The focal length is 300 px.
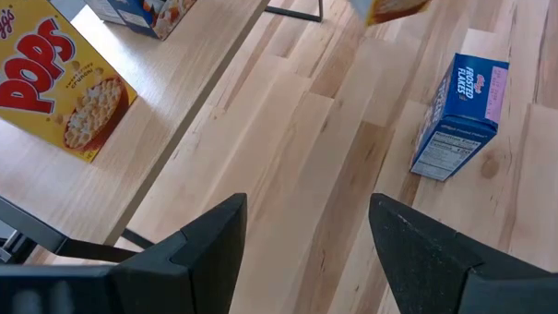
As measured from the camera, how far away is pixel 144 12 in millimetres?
259

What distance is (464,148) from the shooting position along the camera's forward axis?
0.256 metres

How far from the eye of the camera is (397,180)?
34.3 cm

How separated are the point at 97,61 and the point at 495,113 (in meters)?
0.304

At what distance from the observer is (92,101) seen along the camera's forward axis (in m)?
0.227

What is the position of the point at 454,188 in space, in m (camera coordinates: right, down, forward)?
(0.196, 0.035, 0.328)

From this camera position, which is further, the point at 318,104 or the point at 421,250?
the point at 318,104

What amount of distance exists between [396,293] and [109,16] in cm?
34.3

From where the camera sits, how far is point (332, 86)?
1.346 ft

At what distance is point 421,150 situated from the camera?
0.293 metres

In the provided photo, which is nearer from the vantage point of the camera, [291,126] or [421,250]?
[421,250]

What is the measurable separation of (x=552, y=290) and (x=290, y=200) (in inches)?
12.45

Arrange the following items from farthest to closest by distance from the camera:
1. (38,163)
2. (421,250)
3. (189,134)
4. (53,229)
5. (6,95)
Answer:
(189,134) → (38,163) → (53,229) → (6,95) → (421,250)

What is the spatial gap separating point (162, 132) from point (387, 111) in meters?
0.274

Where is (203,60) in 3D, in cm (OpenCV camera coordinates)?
(-6.8, -8.7, 26.9)

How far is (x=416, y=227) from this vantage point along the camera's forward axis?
76mm

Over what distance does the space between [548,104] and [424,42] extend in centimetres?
16.7

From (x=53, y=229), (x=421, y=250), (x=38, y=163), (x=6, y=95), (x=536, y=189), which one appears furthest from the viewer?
(x=536, y=189)

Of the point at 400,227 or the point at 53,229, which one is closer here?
the point at 400,227

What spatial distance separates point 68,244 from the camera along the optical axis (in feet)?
0.604

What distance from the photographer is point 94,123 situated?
0.233 meters

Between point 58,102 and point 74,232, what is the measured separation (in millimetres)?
93

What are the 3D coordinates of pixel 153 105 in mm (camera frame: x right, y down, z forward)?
(-107, -44, 256)
